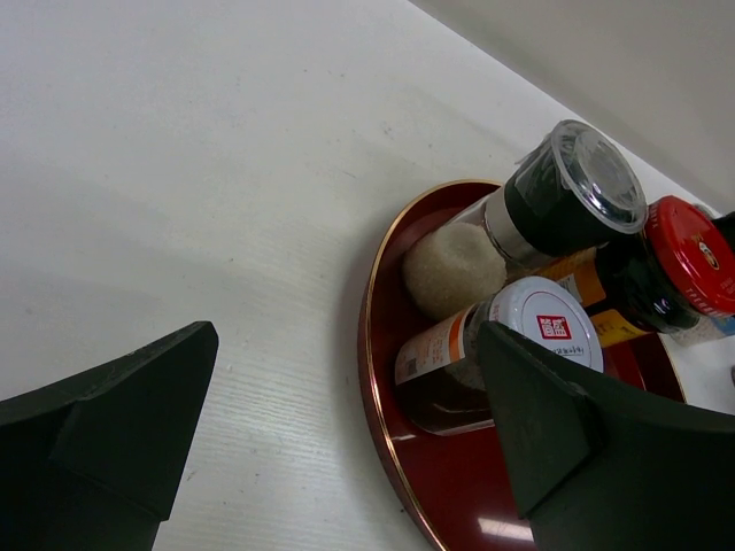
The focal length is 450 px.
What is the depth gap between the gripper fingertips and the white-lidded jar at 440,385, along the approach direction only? approx. 2.1 centimetres
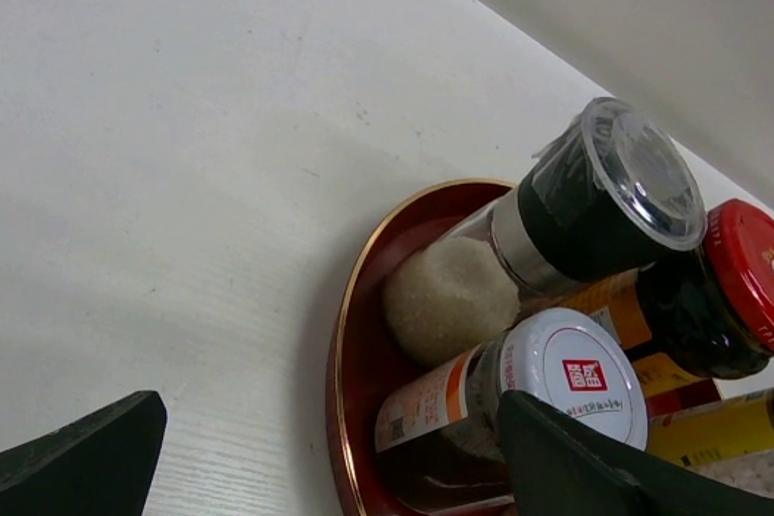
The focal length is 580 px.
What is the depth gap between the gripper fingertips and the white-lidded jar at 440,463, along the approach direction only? approx. 2.1 centimetres
